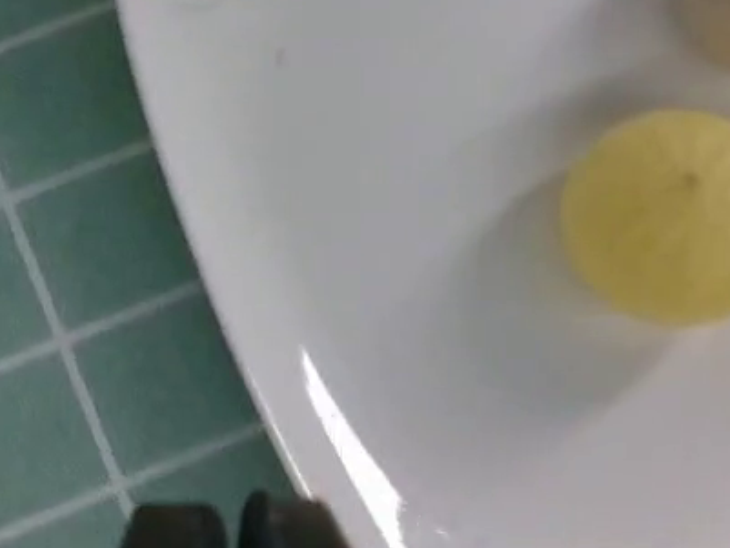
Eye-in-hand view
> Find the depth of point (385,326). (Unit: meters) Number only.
0.42
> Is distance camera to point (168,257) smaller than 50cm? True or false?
True.
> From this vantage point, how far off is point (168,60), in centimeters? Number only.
41
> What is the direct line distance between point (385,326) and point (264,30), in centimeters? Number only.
8
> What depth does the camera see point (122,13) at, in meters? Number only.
0.40
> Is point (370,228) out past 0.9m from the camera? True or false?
False.
